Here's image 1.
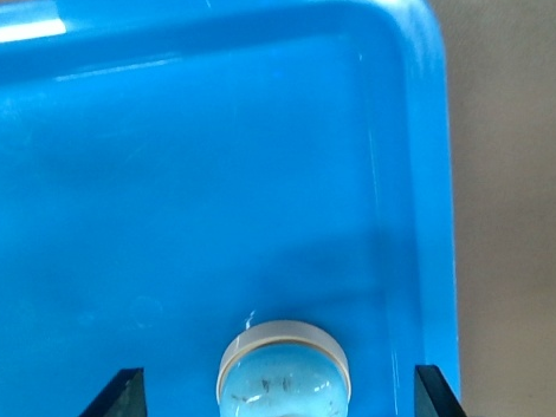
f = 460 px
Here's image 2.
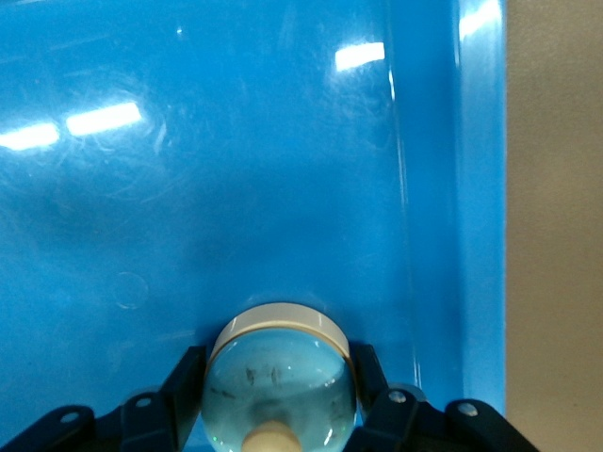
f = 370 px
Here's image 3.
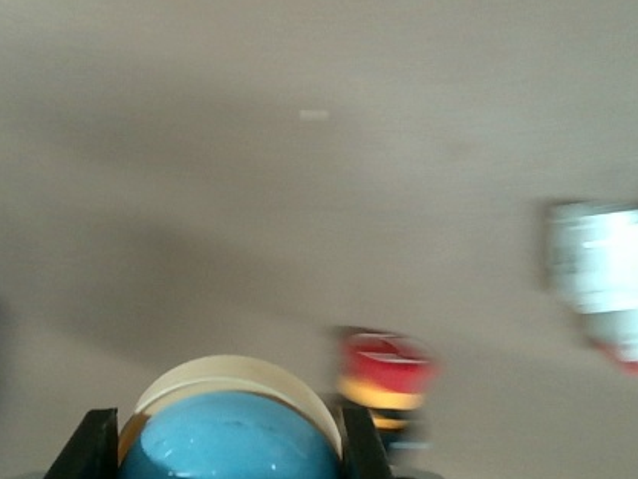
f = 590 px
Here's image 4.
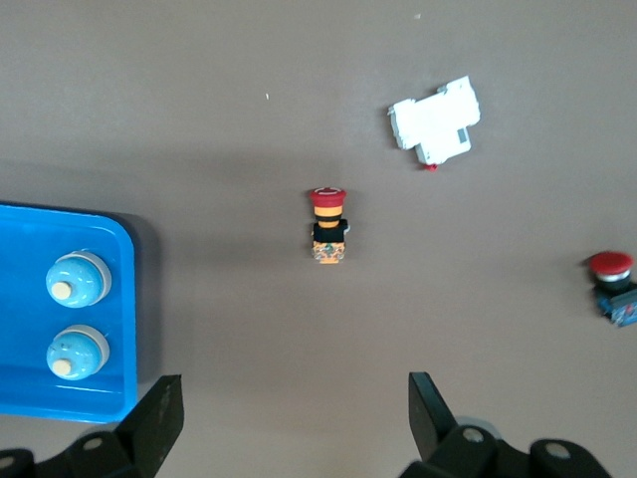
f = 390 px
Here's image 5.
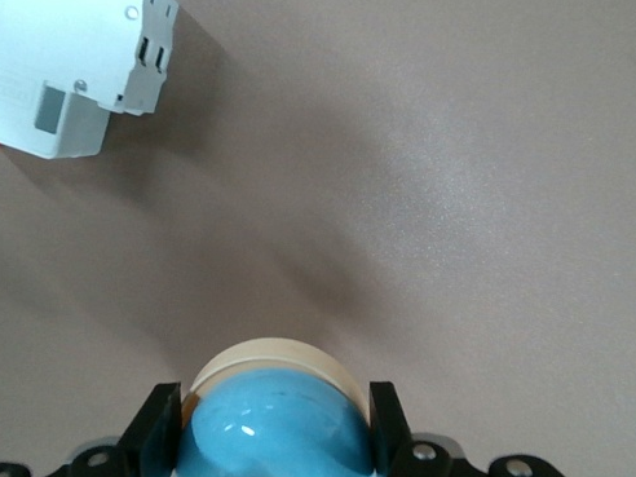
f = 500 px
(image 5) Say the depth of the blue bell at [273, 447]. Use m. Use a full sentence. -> From the lens, the blue bell at [273, 447] is about 0.13 metres away.
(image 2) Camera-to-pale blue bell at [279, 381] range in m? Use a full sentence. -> In camera coordinates, the pale blue bell at [279, 381] has a depth of 0.12 metres.
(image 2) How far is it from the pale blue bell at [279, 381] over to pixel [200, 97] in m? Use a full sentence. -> distance from the pale blue bell at [279, 381] to pixel [200, 97] is roughly 0.10 metres
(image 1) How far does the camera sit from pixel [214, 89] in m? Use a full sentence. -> Pixel [214, 89] is at a depth of 0.18 metres.
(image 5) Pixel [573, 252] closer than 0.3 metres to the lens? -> Yes
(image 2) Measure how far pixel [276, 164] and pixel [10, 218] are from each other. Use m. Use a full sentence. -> The direct distance between pixel [276, 164] and pixel [10, 218] works out to 0.10 metres.
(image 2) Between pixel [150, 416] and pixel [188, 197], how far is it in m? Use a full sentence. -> The distance of pixel [188, 197] from pixel [150, 416] is about 0.07 metres.
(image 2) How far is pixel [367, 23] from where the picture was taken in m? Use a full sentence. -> The z-distance from the camera to pixel [367, 23] is 0.12 metres.
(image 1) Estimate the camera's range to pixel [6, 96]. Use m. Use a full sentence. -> Pixel [6, 96] appears at a camera distance of 0.19 metres.
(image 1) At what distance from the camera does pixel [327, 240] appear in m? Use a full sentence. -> From the lens, pixel [327, 240] is about 0.20 metres away.
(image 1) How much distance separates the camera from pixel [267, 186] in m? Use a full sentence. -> The depth of pixel [267, 186] is 0.19 metres.
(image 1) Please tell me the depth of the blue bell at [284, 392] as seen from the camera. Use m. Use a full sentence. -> In camera coordinates, the blue bell at [284, 392] has a depth of 0.19 metres.
